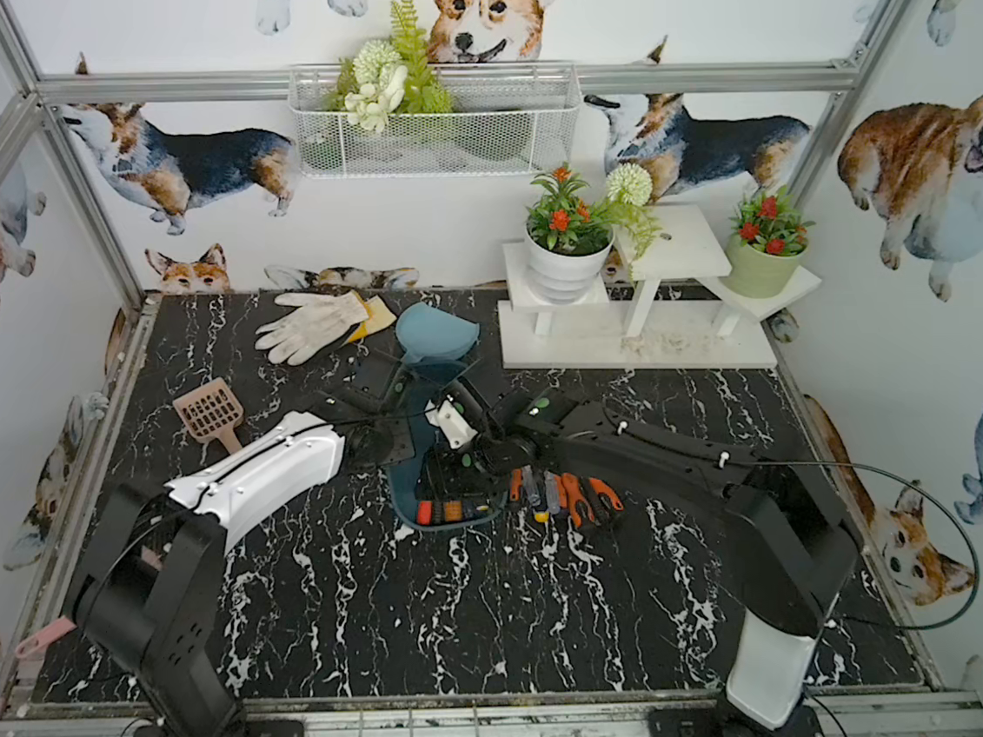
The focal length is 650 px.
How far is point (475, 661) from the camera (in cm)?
82.1
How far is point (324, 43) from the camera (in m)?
0.883
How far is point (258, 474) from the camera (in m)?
0.547
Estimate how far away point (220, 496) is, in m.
0.507
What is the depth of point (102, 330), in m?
1.196
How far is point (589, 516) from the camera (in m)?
0.916
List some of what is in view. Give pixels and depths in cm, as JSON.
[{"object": "white work glove", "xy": [315, 322], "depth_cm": 117.0}, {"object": "blue plastic dustpan scoop", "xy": [424, 333], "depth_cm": 117.8}, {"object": "white potted red flowers", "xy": [567, 235], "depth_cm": 88.8}, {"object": "green potted red flowers", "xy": [771, 235], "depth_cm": 93.3}, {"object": "green white artificial plant", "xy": [380, 79], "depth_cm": 81.1}, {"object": "white stepped stand", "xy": [666, 298], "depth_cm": 123.9}]
